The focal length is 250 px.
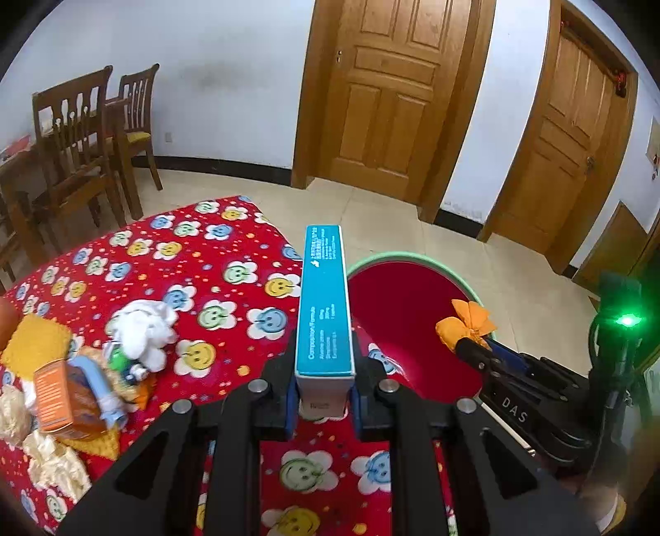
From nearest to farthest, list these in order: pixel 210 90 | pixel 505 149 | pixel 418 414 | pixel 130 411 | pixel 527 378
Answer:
pixel 418 414 → pixel 527 378 → pixel 130 411 → pixel 505 149 → pixel 210 90

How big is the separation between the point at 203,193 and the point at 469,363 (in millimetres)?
1719

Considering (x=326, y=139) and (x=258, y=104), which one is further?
(x=326, y=139)

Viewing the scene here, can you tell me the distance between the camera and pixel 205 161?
1.637m

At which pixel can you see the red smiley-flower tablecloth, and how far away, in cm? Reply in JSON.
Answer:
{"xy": [186, 256], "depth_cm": 27.3}

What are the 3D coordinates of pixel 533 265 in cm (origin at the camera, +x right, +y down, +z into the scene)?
(156.5, -5.1, 145.1)

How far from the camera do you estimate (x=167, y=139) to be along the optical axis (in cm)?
156.4

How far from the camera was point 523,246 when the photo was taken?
1628 mm

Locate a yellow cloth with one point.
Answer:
(37, 342)

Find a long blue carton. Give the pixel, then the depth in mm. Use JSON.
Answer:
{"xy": [324, 297], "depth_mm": 97}

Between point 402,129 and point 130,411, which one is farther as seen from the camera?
point 402,129

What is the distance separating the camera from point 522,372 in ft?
0.494

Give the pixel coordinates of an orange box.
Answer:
[66, 396]

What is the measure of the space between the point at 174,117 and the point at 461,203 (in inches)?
85.81

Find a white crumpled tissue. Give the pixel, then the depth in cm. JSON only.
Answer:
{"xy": [140, 330], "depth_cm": 14.5}

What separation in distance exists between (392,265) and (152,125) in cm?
227.6

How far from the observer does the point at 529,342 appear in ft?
3.066

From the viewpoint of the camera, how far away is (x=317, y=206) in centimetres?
151.5

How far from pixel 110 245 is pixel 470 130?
5.263 feet

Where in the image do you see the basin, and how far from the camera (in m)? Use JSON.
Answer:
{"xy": [413, 260], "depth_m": 0.362}

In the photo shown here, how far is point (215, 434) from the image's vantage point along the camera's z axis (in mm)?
60

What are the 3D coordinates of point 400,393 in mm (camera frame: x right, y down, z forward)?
(23, 38, 71)

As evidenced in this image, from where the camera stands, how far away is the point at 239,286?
0.824ft
